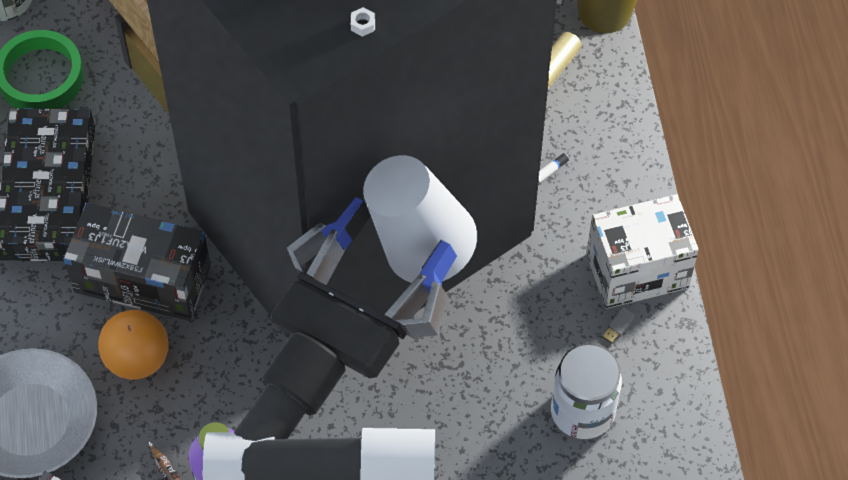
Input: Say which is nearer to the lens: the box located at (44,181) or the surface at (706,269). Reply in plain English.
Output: Should be the box located at (44,181).
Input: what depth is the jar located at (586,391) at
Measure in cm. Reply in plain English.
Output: 206 centimetres from the camera.
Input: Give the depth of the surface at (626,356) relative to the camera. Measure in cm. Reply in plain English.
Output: I'd say 219 centimetres.
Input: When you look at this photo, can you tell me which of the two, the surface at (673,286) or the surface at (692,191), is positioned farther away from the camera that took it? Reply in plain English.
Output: The surface at (692,191), it's more distant.
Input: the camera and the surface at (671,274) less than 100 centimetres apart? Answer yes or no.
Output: No.
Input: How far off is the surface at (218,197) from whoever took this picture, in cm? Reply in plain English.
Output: Around 211 centimetres.
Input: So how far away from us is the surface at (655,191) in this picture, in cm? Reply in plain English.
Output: Approximately 228 centimetres.
